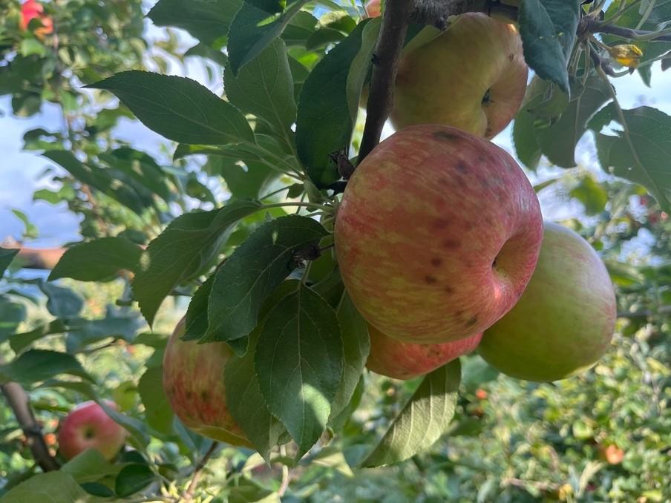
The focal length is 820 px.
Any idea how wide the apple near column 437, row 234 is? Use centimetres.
About 8 cm.

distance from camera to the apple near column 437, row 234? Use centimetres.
About 29 cm.

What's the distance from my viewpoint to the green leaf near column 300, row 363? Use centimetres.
About 33 cm.

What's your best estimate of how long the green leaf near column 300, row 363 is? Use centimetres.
About 7 cm.

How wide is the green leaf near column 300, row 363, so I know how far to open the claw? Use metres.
About 0.03 m.

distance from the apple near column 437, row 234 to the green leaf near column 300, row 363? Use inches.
About 3 in.

